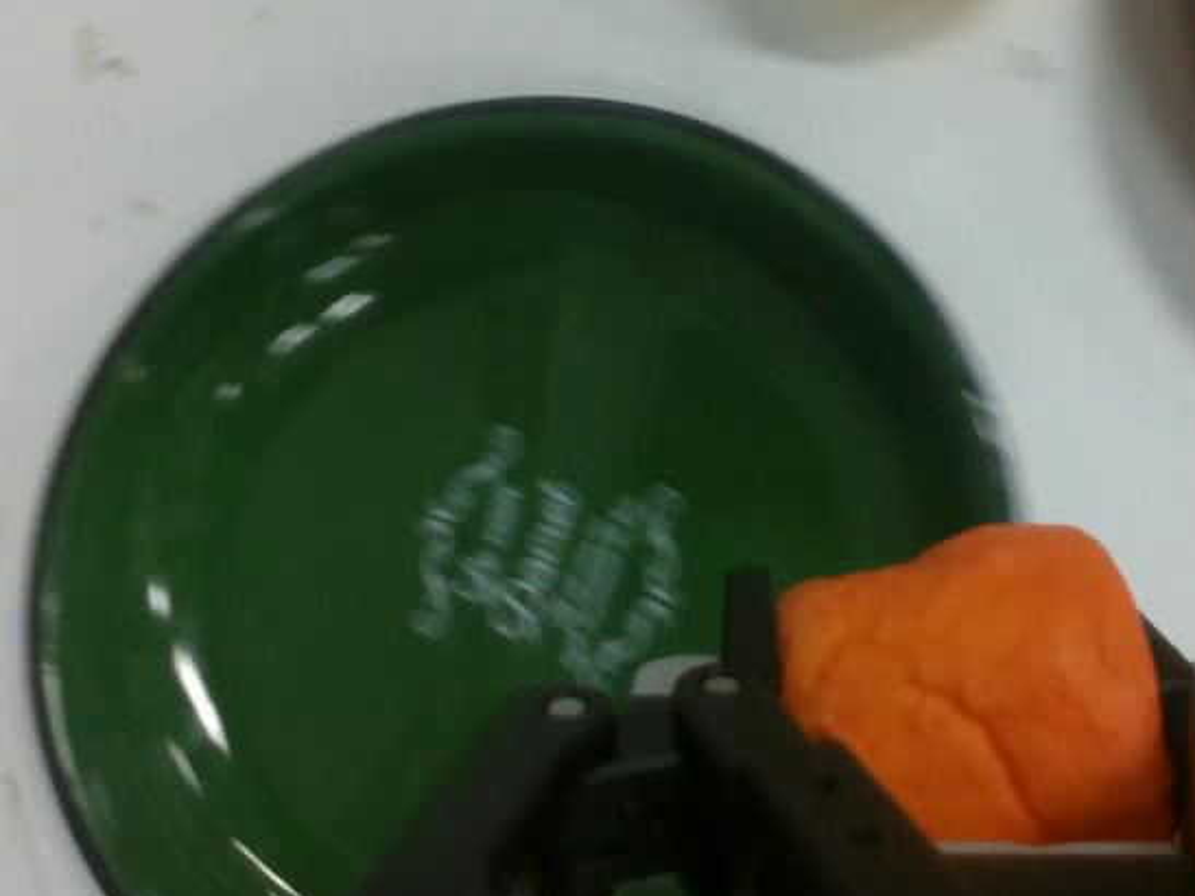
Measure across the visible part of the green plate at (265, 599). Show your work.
Physical span ≈ 22.0 cm
Edges: (37, 709), (857, 218)
Span in pixels = √((857 − 37)² + (709 − 218)²) = 956 px
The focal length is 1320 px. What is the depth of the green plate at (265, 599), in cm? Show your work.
Distance = focal length × physical span / span in pixels = 1320 × 22.0 / 956 = 30.4 cm
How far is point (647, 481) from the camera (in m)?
0.32
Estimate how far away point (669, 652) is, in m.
0.32
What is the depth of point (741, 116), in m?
0.34
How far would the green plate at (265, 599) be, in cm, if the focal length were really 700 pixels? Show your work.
Distance = focal length × physical span / span in pixels = 700 × 22.0 / 956 = 16.1 cm
